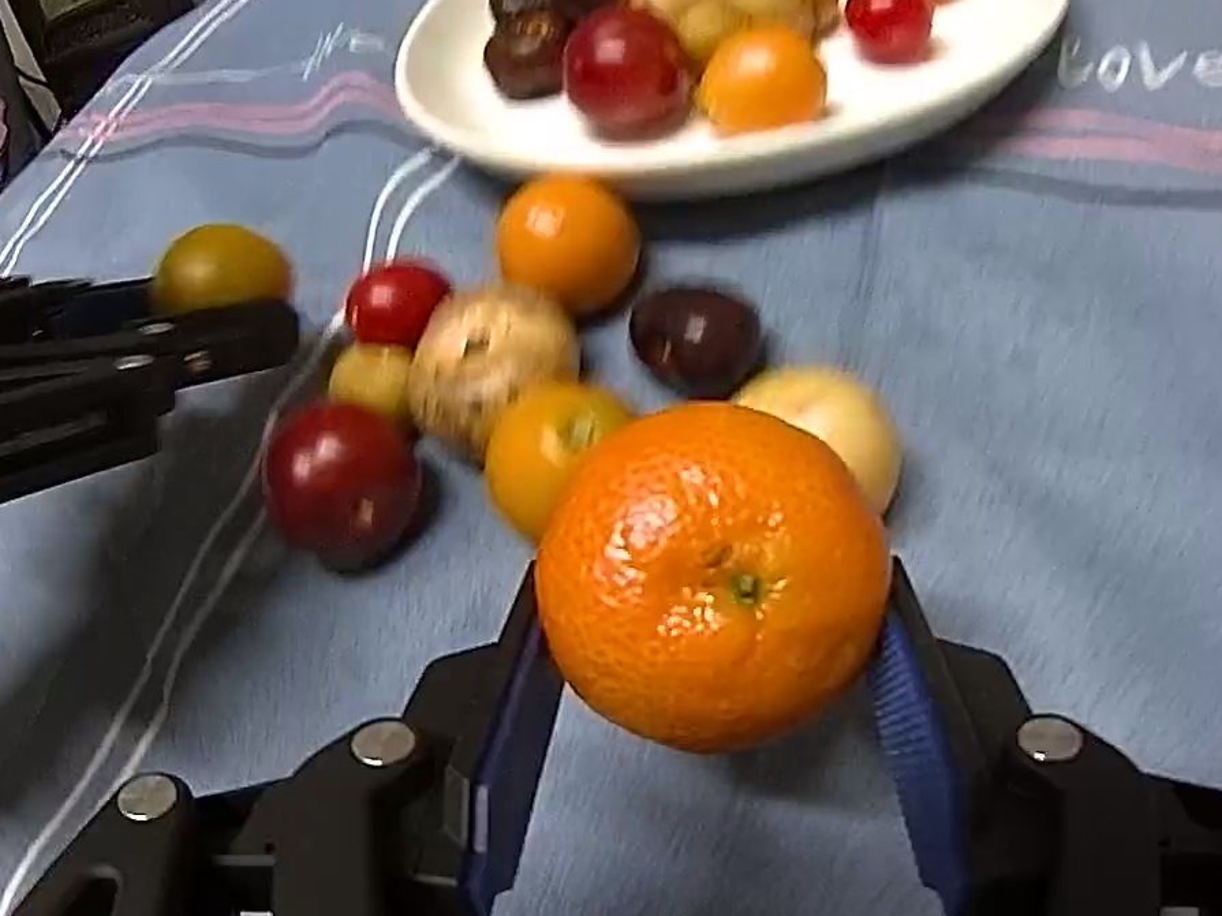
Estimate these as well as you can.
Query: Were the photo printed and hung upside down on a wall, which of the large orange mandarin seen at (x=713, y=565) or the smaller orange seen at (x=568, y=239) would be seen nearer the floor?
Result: the smaller orange
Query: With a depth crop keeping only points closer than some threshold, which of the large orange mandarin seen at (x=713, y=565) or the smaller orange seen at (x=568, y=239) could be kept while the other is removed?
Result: the large orange mandarin
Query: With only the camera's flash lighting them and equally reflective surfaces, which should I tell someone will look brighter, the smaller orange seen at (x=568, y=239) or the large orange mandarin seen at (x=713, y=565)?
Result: the large orange mandarin
